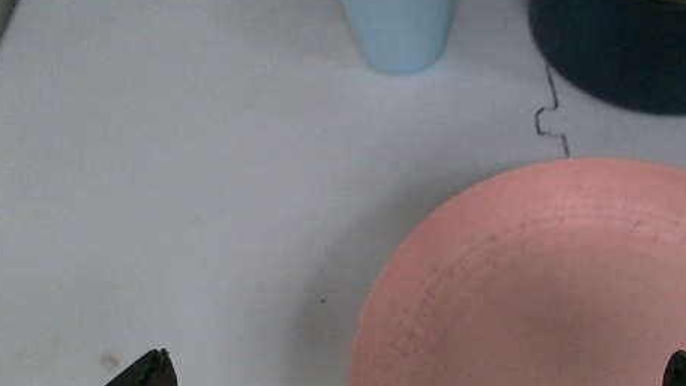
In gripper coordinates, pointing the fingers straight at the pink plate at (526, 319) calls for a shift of 7.6 cm right and 11.3 cm down.
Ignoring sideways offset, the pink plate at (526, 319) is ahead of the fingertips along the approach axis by 15.2 cm.
